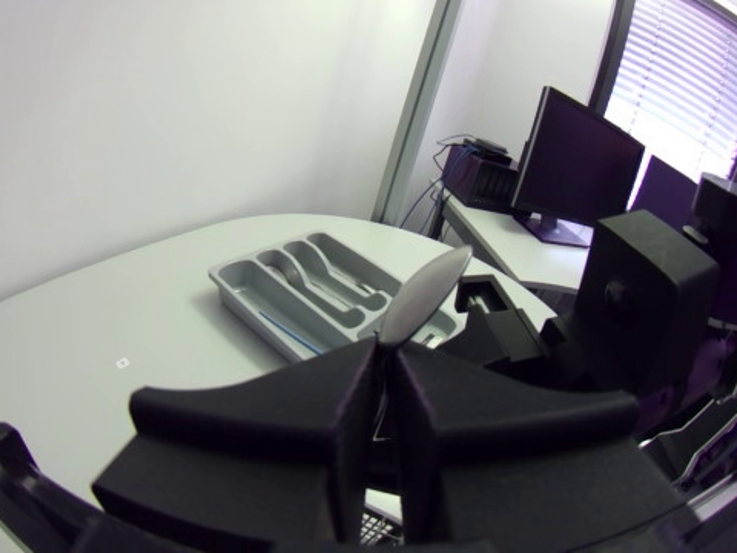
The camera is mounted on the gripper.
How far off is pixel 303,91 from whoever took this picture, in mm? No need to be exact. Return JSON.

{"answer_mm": 780}

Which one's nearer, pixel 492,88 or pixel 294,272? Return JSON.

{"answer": "pixel 294,272"}

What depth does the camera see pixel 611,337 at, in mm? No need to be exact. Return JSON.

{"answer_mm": 97}

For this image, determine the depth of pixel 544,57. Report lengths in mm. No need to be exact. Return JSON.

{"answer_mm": 1550}

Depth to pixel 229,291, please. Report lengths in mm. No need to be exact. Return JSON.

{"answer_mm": 498}

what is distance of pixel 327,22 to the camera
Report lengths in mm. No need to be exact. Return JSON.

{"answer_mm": 702}

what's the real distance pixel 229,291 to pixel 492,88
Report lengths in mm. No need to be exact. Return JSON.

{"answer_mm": 1933}

